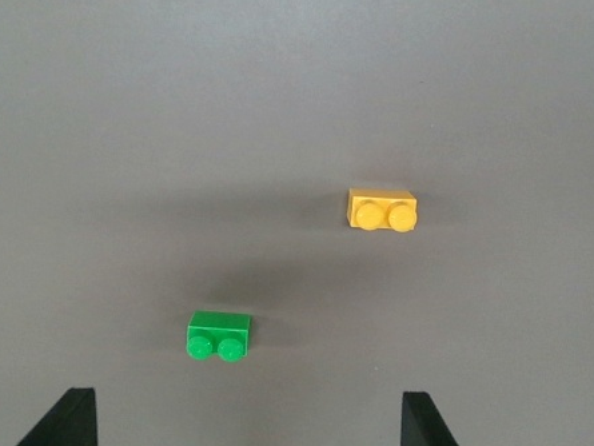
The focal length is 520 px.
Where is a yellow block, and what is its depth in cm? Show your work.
Location: (374, 207)
Edge pixels: (349, 208), (415, 211)
Span in pixels = sqrt((415 - 349)**2 + (211 - 208)**2) = 66 px
Real span ~ 6.3 cm
Depth = focal length * real span / span in pixels = 520 * 6.3 / 66 = 49.6 cm
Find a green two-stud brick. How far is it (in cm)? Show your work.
Location: (216, 333)
Edge pixels: (187, 334), (248, 338)
Span in pixels = sqrt((248 - 187)**2 + (338 - 334)**2) = 61 px
Real span ~ 6.3 cm
Depth = focal length * real span / span in pixels = 520 * 6.3 / 61 = 53.7 cm
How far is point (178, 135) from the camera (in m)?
0.52
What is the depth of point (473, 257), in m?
0.55
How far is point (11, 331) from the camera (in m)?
0.57
